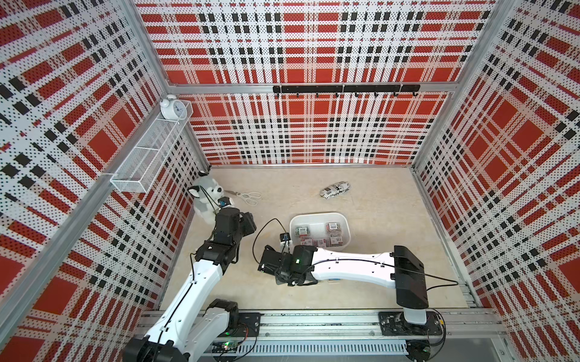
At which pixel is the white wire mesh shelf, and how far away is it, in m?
(138, 173), 0.694 m
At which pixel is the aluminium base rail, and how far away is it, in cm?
(292, 323), 76.0 cm
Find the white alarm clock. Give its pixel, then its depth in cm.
(170, 108), 81.0 cm
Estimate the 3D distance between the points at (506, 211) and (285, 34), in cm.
96.2
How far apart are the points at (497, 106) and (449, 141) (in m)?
0.263
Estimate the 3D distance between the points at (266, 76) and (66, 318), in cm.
94.5
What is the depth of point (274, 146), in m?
1.209
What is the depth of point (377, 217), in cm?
103.7
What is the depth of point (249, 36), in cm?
78.4
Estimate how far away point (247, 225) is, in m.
0.728
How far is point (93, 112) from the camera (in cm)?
60.3
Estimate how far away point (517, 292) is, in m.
0.693
